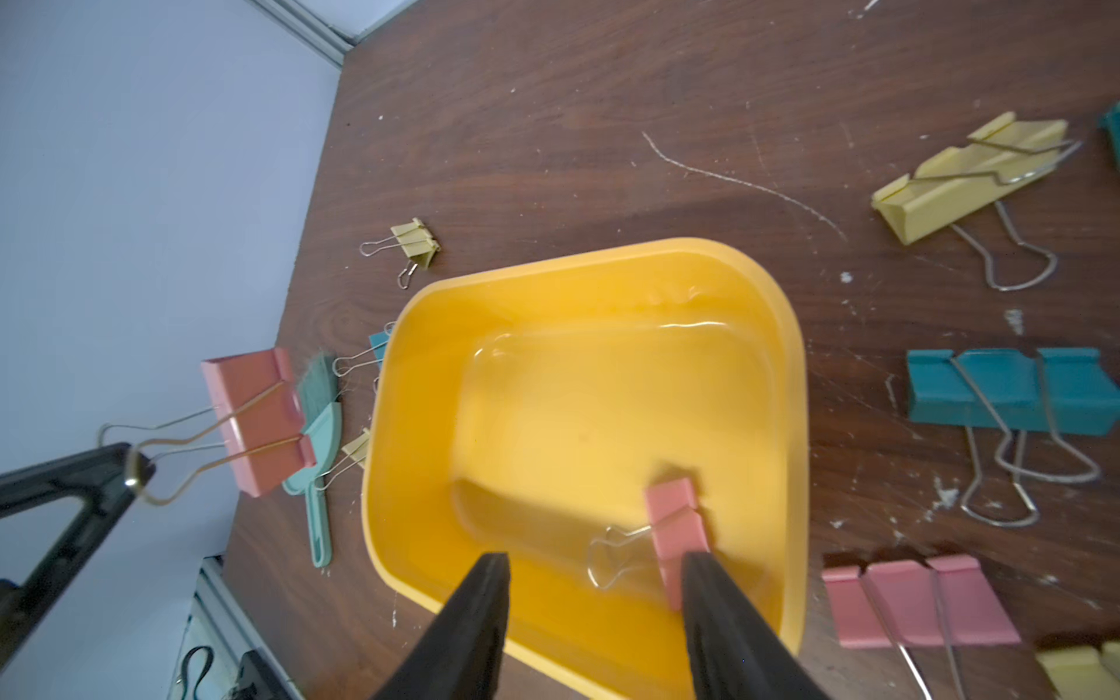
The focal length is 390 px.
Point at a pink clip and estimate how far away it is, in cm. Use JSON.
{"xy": [242, 375], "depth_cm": 15.4}
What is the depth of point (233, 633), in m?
0.472
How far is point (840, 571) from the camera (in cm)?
16.0
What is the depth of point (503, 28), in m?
0.381
